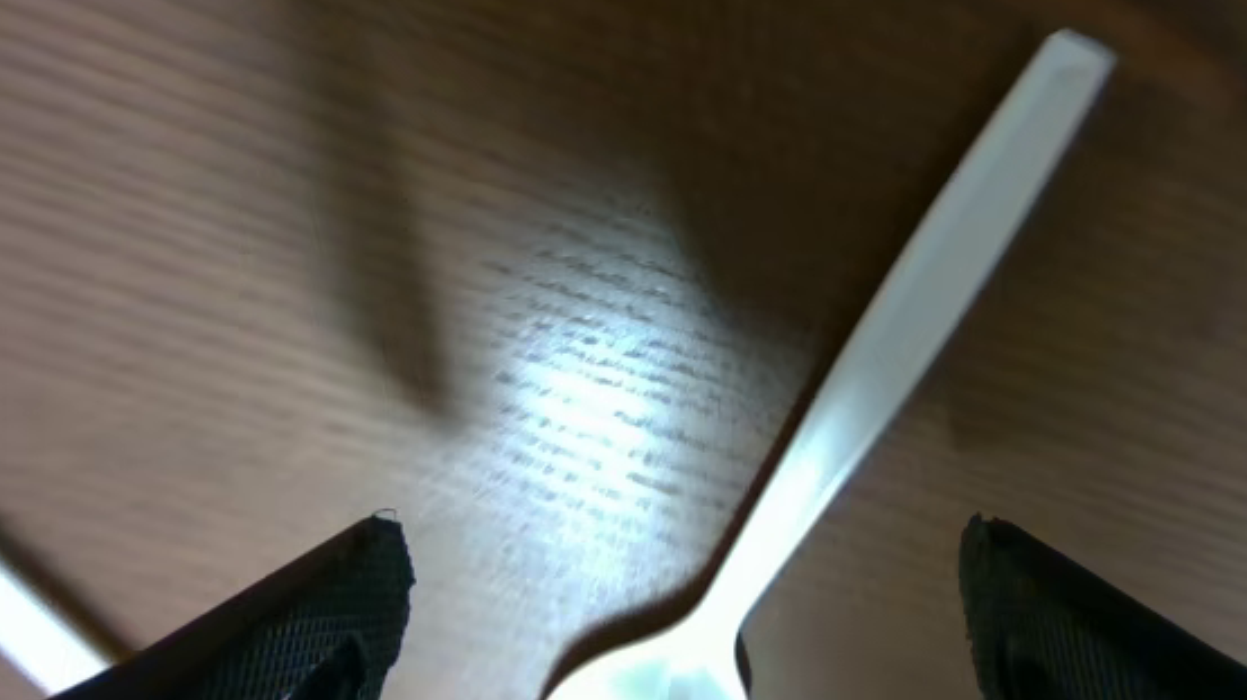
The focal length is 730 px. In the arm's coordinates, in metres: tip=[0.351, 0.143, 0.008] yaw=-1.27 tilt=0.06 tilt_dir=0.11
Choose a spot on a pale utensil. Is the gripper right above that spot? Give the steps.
Pale utensil: pixel (674, 669)
Spot straight below the gripper: (670, 470)
Error right in the picture ~ 0.001 m
Error up in the picture ~ -0.041 m
Picture right, in the arm's axes = (cos(yaw), sin(yaw)) = (cos(-1.27), sin(-1.27)) = (0.296, -0.955)
Picture up, in the arm's axes = (-sin(yaw), cos(yaw)) = (0.955, 0.296)
Move = error right * picture right + error up * picture up = 0.001 * (0.296, -0.955) + (-0.041) * (0.955, 0.296) = (-0.039, -0.013) m
New position = tip + move = (0.351, 0.143) + (-0.039, -0.013) = (0.312, 0.130) m
Distance to move = sqrt((-0.039)**2 + (-0.013)**2) = 0.041 m
Lined up (within 0.02 m)? 0.041 >= 0.02, so no
